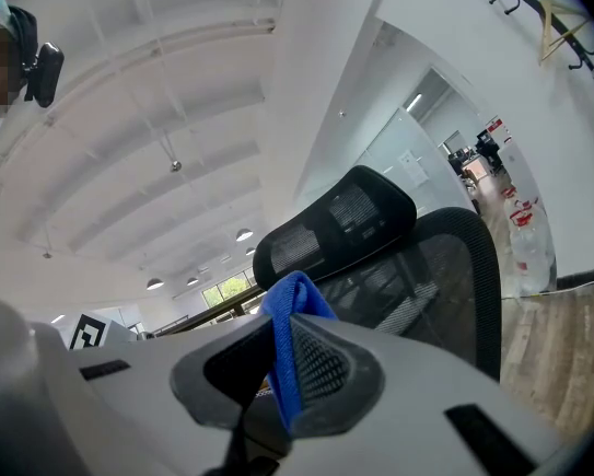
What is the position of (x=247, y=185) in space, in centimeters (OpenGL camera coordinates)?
(-141.1, 152.7, -450.8)

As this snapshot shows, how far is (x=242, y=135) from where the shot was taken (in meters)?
2.955

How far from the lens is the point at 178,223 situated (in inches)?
154.27

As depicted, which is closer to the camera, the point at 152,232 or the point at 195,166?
the point at 195,166

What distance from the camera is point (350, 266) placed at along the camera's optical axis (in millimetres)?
312

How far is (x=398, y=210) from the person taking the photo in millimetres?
227

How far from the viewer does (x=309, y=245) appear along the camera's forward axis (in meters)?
0.365

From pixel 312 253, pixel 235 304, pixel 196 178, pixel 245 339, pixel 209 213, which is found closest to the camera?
pixel 245 339

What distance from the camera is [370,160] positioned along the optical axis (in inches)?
136.77

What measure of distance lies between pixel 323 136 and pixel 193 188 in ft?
10.126

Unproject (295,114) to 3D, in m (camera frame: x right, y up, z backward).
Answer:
(0.015, 1.648, -1.896)

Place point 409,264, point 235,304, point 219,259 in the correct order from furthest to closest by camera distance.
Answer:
point 219,259 > point 235,304 > point 409,264

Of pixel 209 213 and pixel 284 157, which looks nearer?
pixel 284 157

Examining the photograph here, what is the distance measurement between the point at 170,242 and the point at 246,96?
4560 mm

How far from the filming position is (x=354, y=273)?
315mm

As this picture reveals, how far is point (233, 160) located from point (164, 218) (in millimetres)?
2373

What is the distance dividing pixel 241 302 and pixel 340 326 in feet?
3.821

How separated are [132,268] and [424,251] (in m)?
6.914

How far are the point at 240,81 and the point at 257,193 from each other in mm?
3333

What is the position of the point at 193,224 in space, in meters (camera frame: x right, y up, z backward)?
(-3.087, 0.381, -4.355)

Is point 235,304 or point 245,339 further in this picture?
point 235,304

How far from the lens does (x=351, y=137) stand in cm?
338.4

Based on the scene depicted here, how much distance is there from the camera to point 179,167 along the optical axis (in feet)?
6.075
